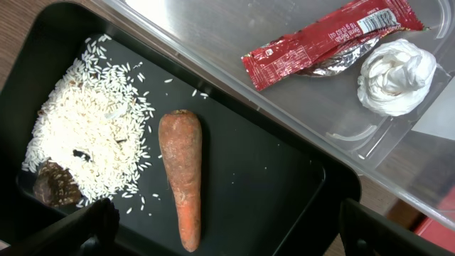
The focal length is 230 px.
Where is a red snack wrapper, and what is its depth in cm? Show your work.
Position in the image: (368, 18)
Endpoints: (322, 18), (338, 57)
Apparent size = sqrt((338 - 322)**2 + (57 - 18)**2) = 42 px
Real size ~ 3.4 cm
Distance from the camera = focal length * real size / apparent size = 230 * 3.4 / 42 = 18.6 cm
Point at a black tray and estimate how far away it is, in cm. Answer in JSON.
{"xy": [277, 187], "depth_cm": 21.6}
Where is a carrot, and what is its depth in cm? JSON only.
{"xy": [179, 131], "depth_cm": 17.3}
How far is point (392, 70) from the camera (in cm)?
16.1
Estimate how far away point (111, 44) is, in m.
0.196
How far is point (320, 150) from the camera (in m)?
0.179
